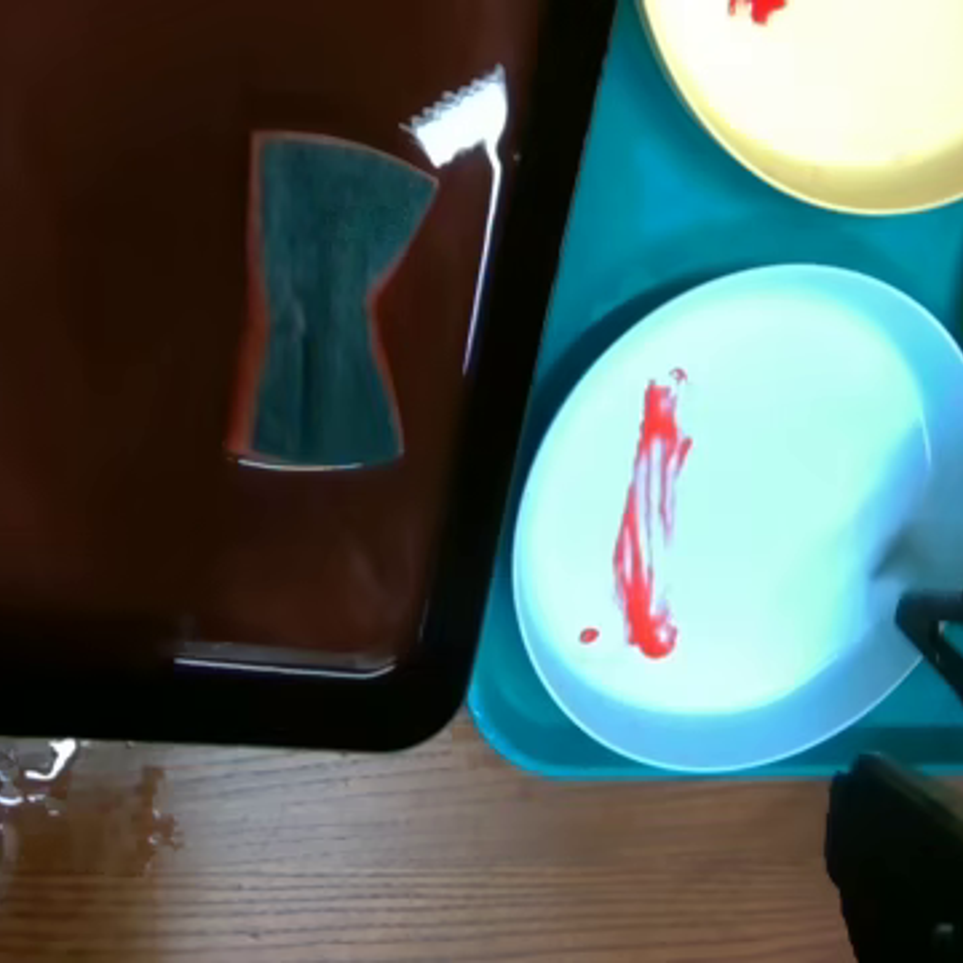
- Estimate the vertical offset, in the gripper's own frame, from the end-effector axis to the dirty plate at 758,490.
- 7.1 cm down
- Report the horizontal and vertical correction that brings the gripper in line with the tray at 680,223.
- 8.8 cm right and 2.3 cm up
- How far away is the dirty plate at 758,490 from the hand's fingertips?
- 26.0 cm
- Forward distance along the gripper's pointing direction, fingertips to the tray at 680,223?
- 22.7 cm
